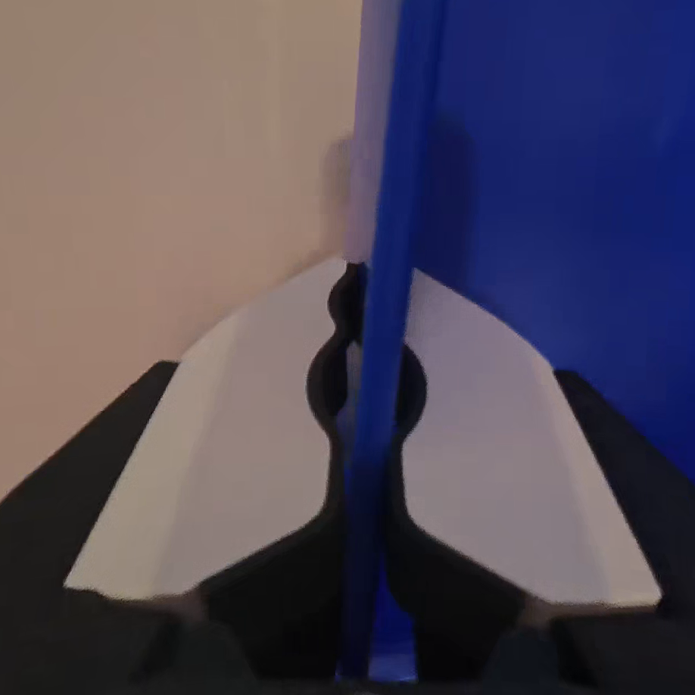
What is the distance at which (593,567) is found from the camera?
0.067 m

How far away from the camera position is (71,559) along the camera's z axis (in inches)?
2.71

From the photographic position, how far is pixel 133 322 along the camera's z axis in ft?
0.903

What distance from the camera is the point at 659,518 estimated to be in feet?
0.236

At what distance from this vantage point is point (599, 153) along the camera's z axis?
0.170 metres

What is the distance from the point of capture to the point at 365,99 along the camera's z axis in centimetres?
10.8
